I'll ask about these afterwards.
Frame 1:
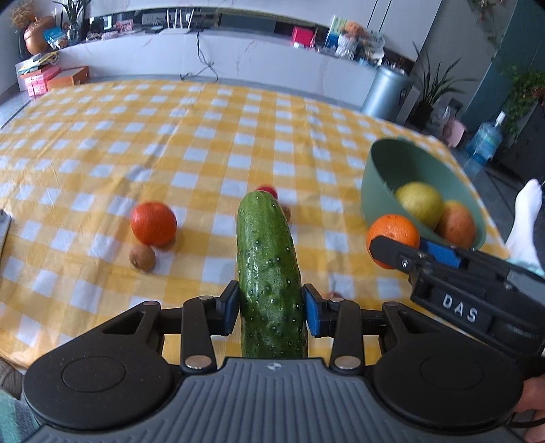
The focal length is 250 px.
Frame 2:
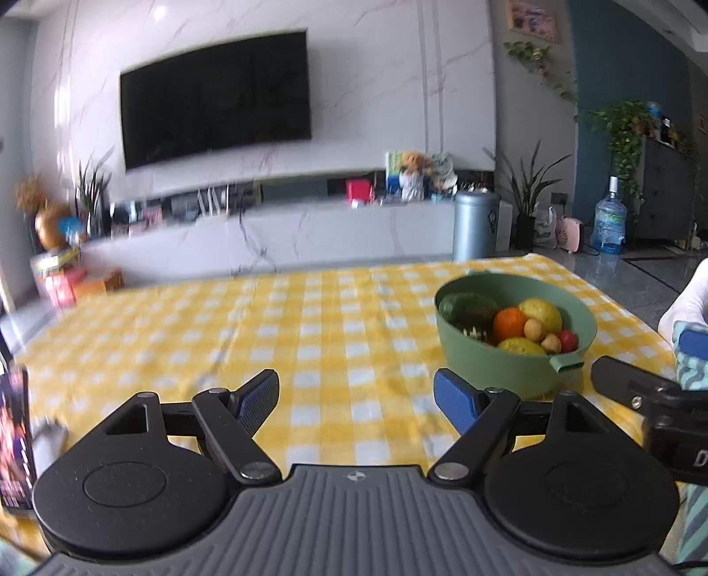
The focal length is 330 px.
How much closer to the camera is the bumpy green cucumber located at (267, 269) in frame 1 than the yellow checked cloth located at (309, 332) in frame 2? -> 32.7 centimeters
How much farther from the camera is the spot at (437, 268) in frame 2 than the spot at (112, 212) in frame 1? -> 40.9 centimeters
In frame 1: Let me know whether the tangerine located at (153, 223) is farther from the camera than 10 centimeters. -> yes
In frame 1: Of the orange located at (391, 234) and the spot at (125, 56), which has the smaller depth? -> the orange located at (391, 234)
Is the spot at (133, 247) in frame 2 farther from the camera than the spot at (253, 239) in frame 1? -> yes
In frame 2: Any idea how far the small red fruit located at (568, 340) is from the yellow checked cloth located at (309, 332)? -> 33.7 centimeters
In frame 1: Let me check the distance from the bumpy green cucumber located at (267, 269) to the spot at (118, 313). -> 15.7 centimeters
